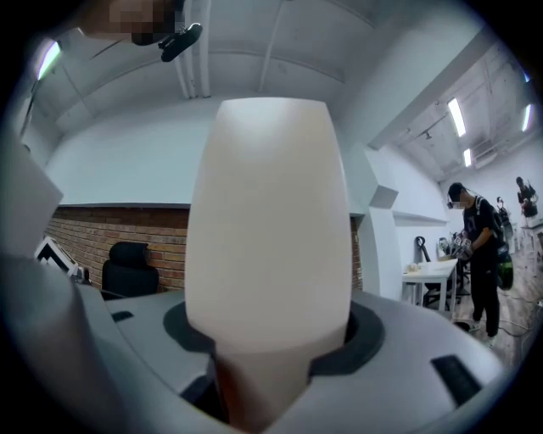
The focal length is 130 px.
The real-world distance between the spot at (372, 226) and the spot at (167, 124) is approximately 83.1 inches.
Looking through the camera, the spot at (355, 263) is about 40.6 inches away.
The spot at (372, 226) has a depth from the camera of 37.9 inches.
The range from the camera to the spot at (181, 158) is 30.9 inches.
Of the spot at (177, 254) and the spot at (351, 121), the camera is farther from the spot at (351, 121).
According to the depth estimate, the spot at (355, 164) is 43.7 inches from the camera.
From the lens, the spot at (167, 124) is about 33.1 inches away.
